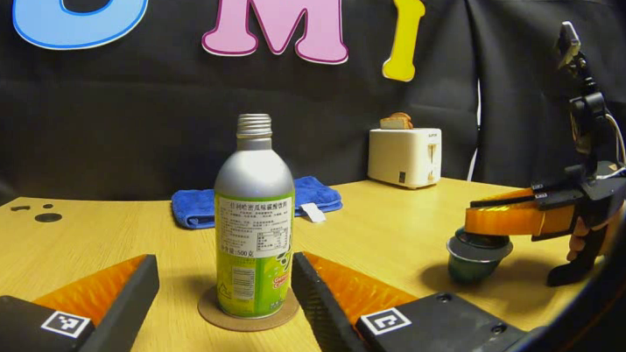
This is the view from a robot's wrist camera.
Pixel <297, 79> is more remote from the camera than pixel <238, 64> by 70 mm.
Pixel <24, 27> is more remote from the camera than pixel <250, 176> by 25 mm.
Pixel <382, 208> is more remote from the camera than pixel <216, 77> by 67 mm.
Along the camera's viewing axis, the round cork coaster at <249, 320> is 184 mm out.
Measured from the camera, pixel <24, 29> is 191 mm away.
